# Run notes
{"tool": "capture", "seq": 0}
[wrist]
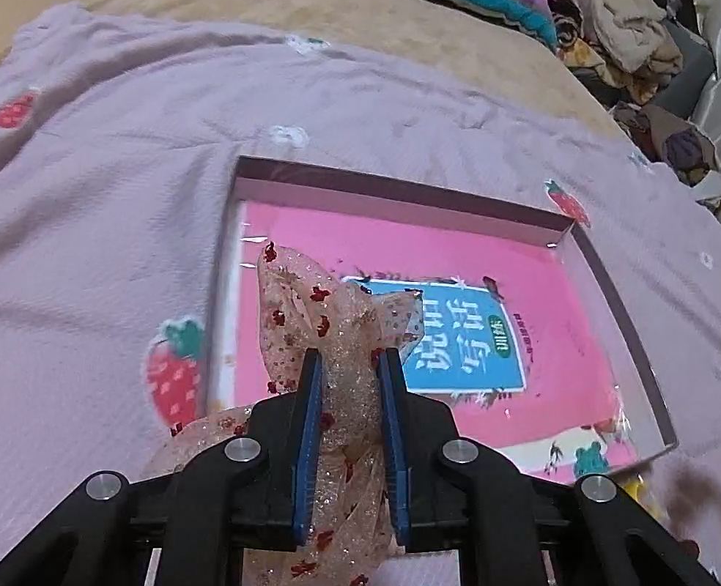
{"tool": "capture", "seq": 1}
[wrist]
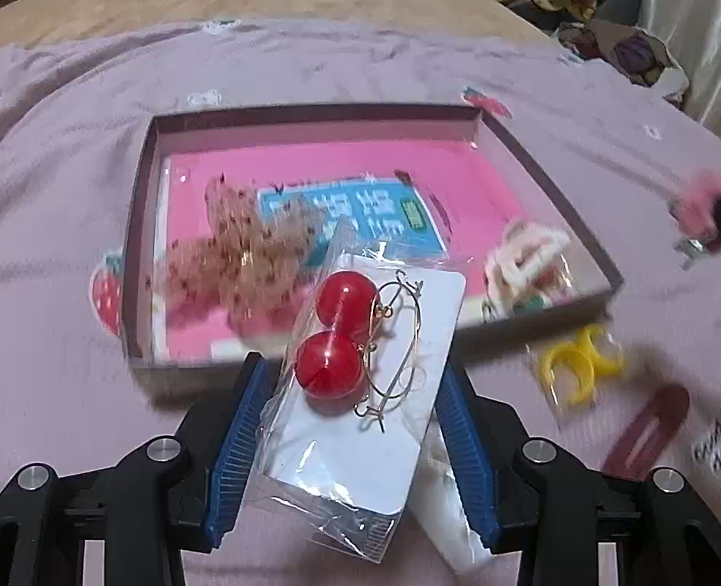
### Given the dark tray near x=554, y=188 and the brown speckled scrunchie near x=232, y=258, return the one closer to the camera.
the brown speckled scrunchie

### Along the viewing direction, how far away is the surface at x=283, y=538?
180 mm

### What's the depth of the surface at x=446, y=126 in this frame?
397 mm

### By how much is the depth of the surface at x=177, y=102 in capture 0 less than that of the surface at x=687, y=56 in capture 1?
907 mm

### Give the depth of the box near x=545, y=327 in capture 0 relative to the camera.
326 mm

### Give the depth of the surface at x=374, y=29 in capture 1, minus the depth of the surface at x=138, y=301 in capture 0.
342 mm

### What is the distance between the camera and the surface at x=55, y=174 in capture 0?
246 mm

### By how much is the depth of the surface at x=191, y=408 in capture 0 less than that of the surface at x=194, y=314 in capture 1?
34 mm

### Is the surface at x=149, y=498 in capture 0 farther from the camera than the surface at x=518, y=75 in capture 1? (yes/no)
no

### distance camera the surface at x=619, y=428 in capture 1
238 mm

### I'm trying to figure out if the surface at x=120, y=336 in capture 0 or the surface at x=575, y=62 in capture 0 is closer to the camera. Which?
the surface at x=120, y=336 in capture 0

